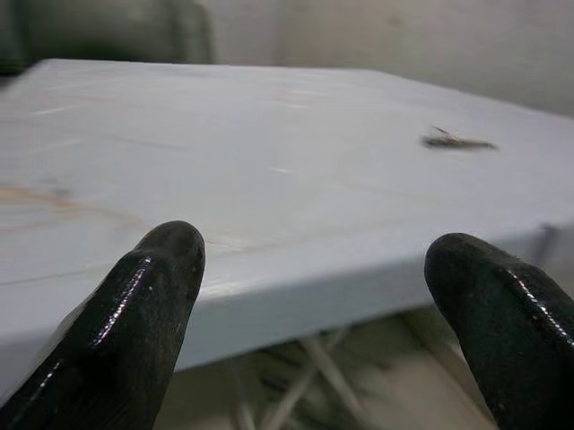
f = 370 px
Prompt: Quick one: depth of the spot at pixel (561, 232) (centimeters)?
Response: Its depth is about 25.0 centimeters.

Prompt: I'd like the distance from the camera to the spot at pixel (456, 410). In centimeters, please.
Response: Somewhere near 91.2 centimeters.

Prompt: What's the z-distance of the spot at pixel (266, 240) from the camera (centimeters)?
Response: Looks like 21.1 centimeters.

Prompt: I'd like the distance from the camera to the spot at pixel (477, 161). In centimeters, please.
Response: It's roughly 36.6 centimeters from the lens.

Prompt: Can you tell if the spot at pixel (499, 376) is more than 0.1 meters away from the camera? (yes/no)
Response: no

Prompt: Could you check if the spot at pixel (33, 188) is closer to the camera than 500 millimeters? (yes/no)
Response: yes

